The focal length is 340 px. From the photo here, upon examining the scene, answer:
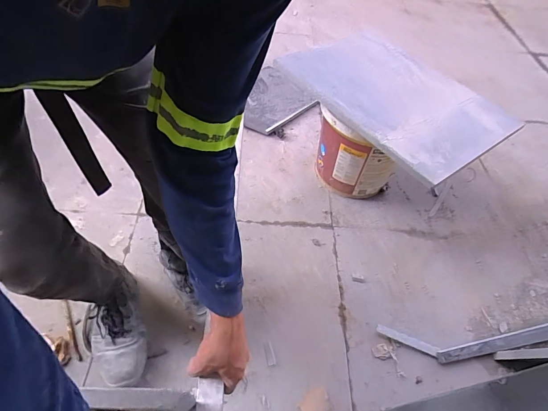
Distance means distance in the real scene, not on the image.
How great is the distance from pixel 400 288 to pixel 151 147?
826mm

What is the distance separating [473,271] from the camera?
1013 mm

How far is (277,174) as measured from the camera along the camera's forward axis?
121.4 cm

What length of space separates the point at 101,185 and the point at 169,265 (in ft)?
0.770

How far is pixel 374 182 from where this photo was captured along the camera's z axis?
1108 millimetres

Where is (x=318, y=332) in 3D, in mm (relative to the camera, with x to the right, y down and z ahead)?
(116, 328, 870)

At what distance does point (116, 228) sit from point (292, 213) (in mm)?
550

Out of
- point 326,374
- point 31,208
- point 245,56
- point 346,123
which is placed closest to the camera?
point 245,56

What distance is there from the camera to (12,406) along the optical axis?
239mm

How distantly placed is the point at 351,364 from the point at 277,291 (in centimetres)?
26.0

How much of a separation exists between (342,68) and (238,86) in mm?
810

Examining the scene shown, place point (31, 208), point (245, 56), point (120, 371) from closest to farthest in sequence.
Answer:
point (245, 56)
point (31, 208)
point (120, 371)

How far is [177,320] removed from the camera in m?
0.852

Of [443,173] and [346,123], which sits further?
[346,123]

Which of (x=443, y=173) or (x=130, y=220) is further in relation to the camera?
(x=130, y=220)

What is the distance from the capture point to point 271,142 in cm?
131.2

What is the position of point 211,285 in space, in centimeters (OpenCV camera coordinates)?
(-8.1, 10.3, 43.9)

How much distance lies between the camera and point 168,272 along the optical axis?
2.689ft

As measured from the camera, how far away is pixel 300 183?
1186 mm

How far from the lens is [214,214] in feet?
1.362

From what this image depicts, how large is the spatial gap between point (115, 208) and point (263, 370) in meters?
0.663

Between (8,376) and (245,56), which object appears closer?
(8,376)

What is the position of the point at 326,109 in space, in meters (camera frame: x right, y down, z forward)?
(0.148, -0.270, 0.947)
